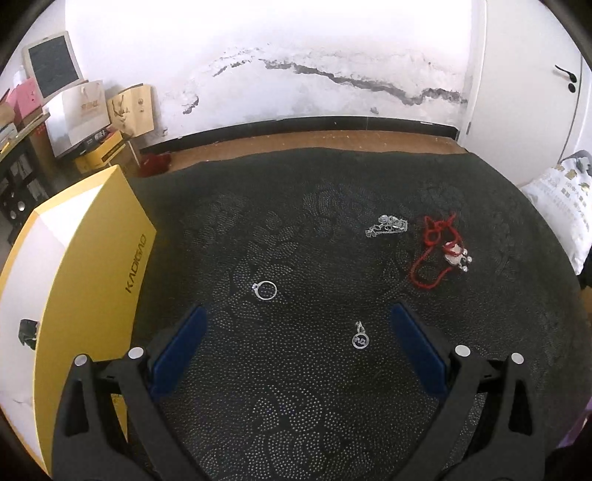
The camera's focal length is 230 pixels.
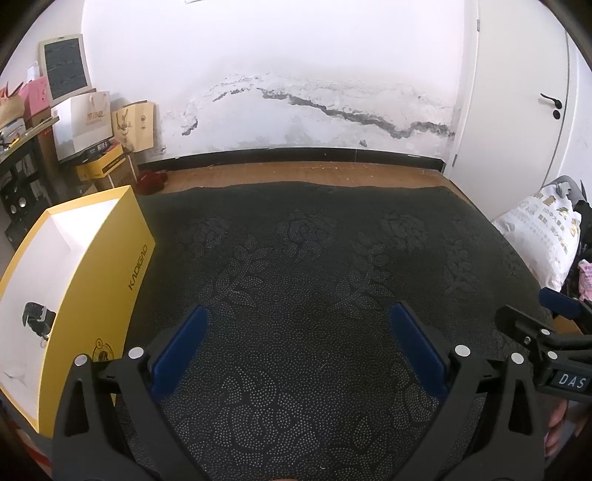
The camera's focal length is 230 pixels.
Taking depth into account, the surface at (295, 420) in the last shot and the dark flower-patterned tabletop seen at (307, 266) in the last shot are 18.4 centimeters apart.
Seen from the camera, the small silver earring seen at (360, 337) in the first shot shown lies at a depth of 17.0 centimeters.
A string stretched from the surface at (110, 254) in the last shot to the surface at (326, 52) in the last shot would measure 151.1 centimeters.
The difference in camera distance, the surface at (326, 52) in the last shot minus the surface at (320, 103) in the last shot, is -24.2 centimeters.
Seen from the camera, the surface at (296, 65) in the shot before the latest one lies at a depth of 107.6 centimeters.
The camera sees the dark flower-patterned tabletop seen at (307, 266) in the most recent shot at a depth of 28.8 centimeters.
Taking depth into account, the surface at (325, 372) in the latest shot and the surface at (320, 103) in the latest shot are 150.5 centimeters apart.
